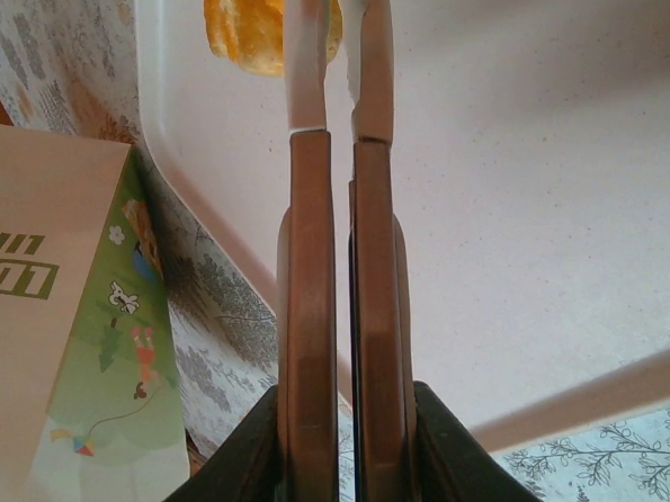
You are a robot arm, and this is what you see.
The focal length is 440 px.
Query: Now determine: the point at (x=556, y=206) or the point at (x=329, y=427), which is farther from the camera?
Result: The point at (x=556, y=206)
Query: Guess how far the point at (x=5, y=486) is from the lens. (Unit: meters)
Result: 0.209 meters
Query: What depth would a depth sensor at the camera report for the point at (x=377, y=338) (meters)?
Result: 0.074 meters
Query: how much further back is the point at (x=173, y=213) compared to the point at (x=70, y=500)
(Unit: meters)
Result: 0.126 meters
